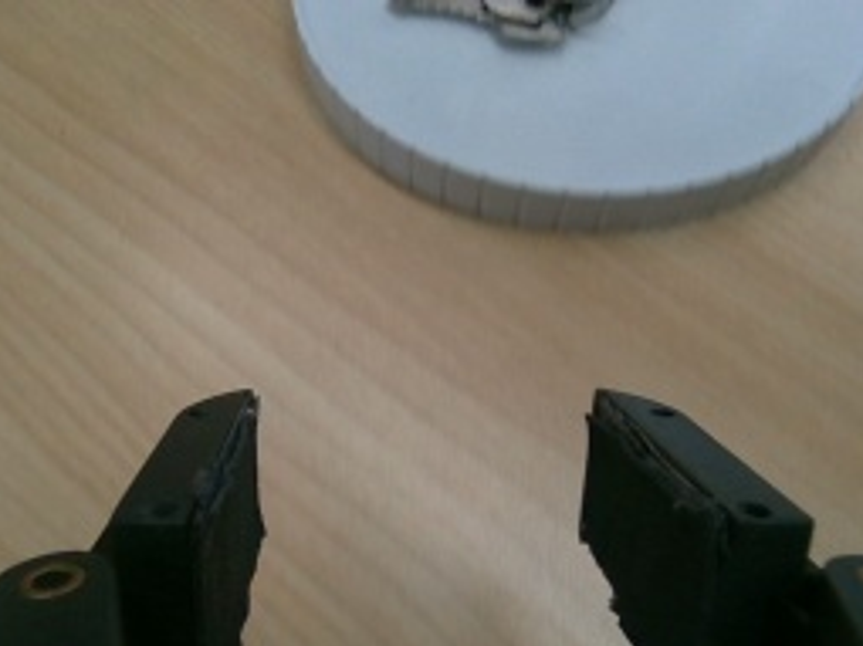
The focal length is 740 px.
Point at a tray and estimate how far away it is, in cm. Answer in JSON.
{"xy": [661, 116], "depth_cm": 18.8}
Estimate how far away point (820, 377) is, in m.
0.171
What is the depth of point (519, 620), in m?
0.156
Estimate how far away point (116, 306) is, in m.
0.194
